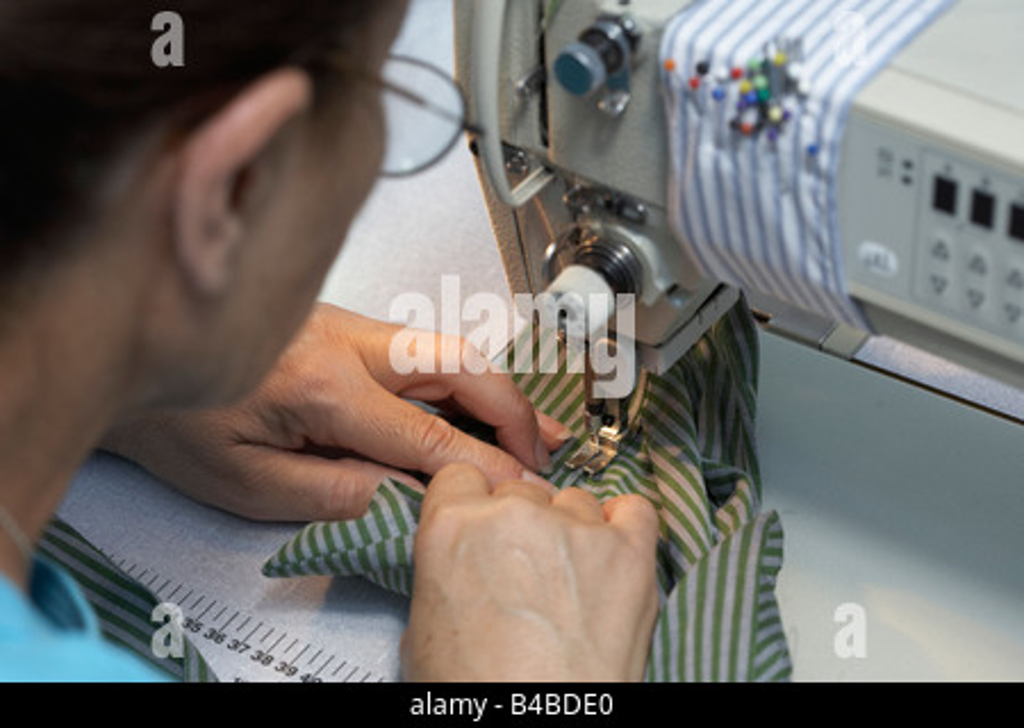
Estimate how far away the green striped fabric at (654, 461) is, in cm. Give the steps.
Edges: (263, 567), (781, 567)
Physical span ≈ 18.4 cm
Apparent span = 781 − 263 = 518 px
Focal length ≈ 2670 px
Depth = focal length × physical span / apparent span = 2670 × 18.4 / 518 = 94.8 cm
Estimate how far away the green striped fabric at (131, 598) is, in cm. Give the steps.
Edges: (40, 537), (216, 682)
Physical span ≈ 8.1 cm
Apparent span = √((216 − 40)² + (682 − 537)²) = 228 px
Depth = focal length × physical span / apparent span = 2670 × 8.1 / 228 = 94.9 cm
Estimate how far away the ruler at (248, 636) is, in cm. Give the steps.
Edges: (113, 559), (384, 682)
Physical span ≈ 10.4 cm
Apparent span = √((384 − 113)² + (682 − 559)²) = 298 px
Depth = focal length × physical span / apparent span = 2670 × 10.4 / 298 = 93.2 cm
